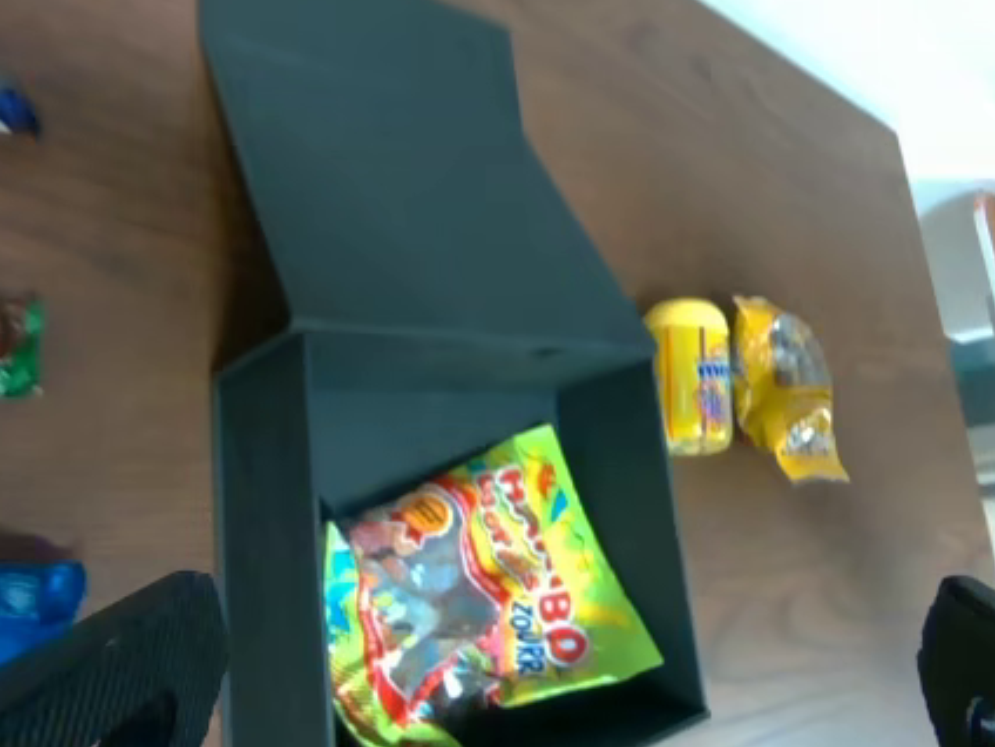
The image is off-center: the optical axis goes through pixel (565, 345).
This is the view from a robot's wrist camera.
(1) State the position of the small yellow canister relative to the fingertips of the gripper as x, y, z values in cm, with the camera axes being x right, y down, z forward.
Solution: (7.5, -4.9, 39.0)
